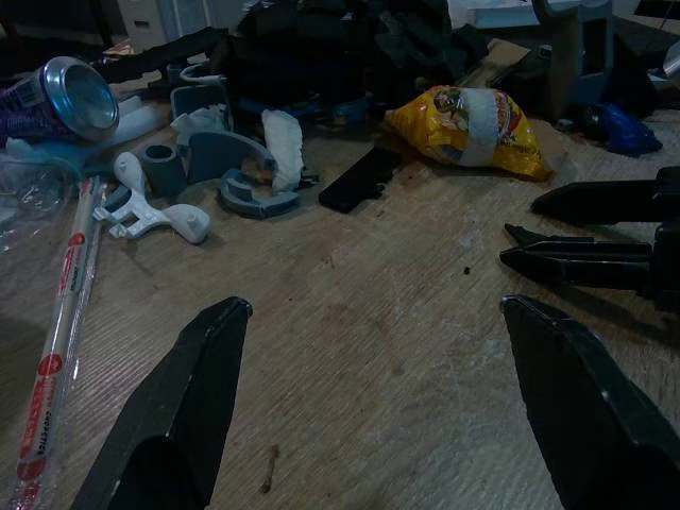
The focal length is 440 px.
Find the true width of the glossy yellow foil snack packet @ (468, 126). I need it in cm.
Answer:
I'd put it at 5.8 centimetres.
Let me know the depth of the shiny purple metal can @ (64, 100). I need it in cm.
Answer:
29.6 centimetres from the camera.
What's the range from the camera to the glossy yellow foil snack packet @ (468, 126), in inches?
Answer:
Close to 12.4 inches.
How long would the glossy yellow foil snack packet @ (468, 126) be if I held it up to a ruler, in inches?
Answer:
Maybe 4.6 inches.
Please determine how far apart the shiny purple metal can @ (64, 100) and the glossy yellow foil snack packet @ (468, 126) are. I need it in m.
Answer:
It comes to 0.282 metres.
